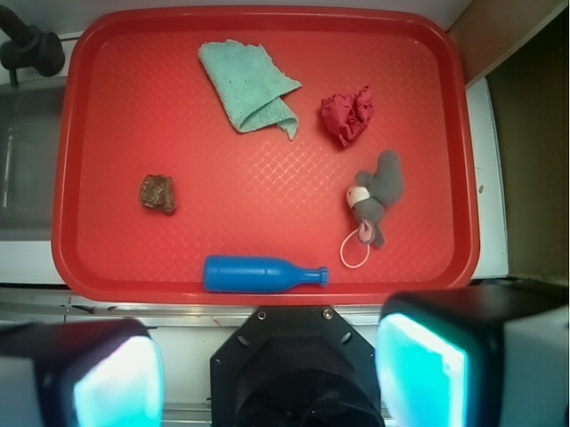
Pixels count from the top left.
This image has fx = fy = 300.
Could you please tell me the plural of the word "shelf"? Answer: Shelves
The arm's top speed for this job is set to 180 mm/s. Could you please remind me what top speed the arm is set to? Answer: The arm's top speed is set to 180 mm/s.
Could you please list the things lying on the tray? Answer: Teal cloth, crumpled red item, grey plush toy, blue bottle, brown lump
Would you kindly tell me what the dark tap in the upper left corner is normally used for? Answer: Running water into the sink
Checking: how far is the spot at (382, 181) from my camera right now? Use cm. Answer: 25.5 cm
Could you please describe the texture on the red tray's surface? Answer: Fine raised diamond pattern
